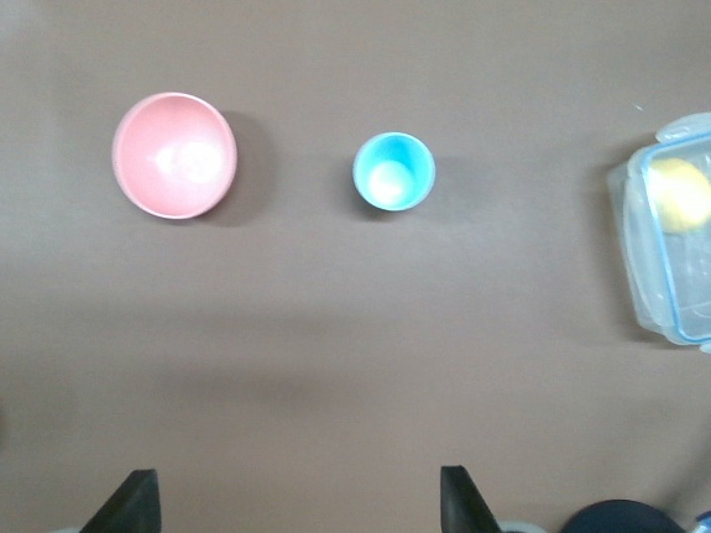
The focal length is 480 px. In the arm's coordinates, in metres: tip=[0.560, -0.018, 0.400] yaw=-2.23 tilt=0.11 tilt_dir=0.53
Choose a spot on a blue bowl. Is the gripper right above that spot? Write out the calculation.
Blue bowl: pixel (395, 163)
Going straight down, the gripper lands at: (357, 323)
Offset right in the image ≈ 0.047 m
Offset up in the image ≈ 0.183 m
Image right, in the arm's axes = (cos(yaw), sin(yaw)) = (cos(-2.23), sin(-2.23)) = (-0.612, -0.790)
Image up, in the arm's axes = (-sin(yaw), cos(yaw)) = (0.790, -0.612)
Move = offset right * image right + offset up * image up = 0.047 * (-0.612, -0.790) + 0.183 * (0.790, -0.612) = (0.116, -0.149) m
Target = tip + move = (0.560, -0.018) + (0.116, -0.149) = (0.676, -0.167) m
Distance to move = sqrt(0.116^2 + (-0.149)^2) = 0.189 m
Lined up (within 0.02 m)? 0.189 >= 0.02, so no
